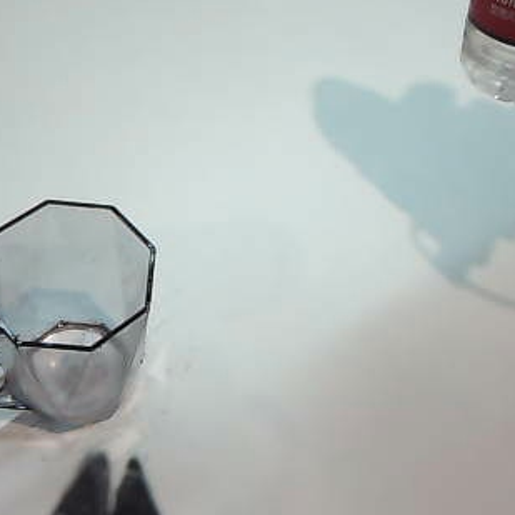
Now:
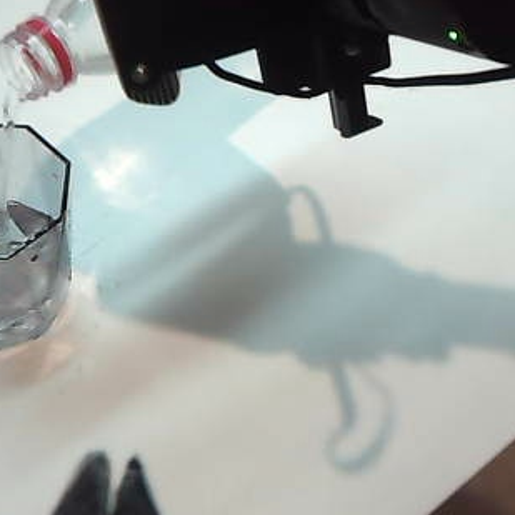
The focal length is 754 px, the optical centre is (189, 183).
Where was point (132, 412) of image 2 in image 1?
[200, 509]
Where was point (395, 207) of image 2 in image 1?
[476, 299]
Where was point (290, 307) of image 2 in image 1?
[366, 403]
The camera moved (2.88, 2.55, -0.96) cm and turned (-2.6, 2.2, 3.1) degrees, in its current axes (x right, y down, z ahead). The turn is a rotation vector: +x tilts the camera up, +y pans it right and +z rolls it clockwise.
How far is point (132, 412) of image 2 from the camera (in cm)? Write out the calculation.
Match in image 1: (200, 509)
Lens distortion: small
With the camera's turn undone = (200, 509) rotated by (2.6, -2.2, -3.1) degrees = (187, 469)
Disparity in y = 469 - 412 = 57 px
Pixels from centre = 469 - 183 = 286 px
Depth = (focal length × move down - pixels from centre × move ahead) / disparity = (754 × 2.55 - 286 × (-0.96)) / 57 = (1922.7 - (-274.56)) / 57 = 2197.26 / 57 = 38.5 cm
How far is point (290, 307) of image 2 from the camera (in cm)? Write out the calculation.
Match in image 1: (366, 403)
Lens distortion: small
With the camera's turn undone = (366, 403) rotated by (2.6, -2.2, -3.1) degrees = (344, 356)
Disparity in x = 344 - 290 = 54 px
Pixels from centre = 344 - 189 = 155 px
Depth = (focal length × move right - pixels from centre × move ahead) / disparity = (754 × 2.88 - 155 × (-0.96)) / 54 = (2171.52 - (-148.8)) / 54 = 2320.32 / 54 = 43.0 cm
